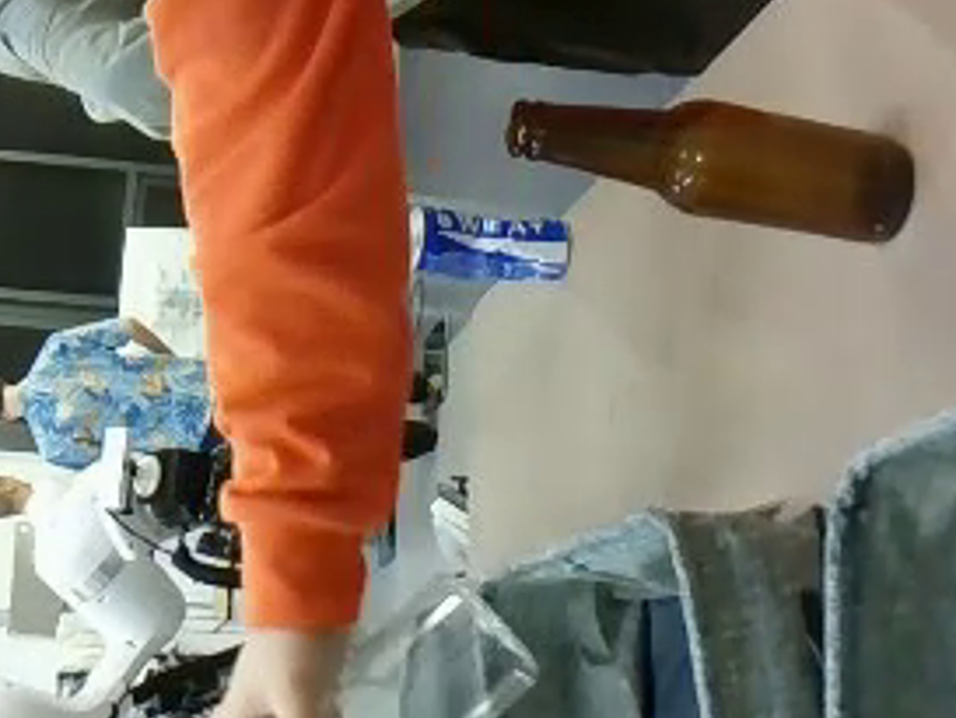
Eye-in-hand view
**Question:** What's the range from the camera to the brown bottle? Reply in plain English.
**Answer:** Looks like 54.4 cm.

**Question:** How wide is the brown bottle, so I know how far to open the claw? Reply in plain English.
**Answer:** Around 5.3 cm across.

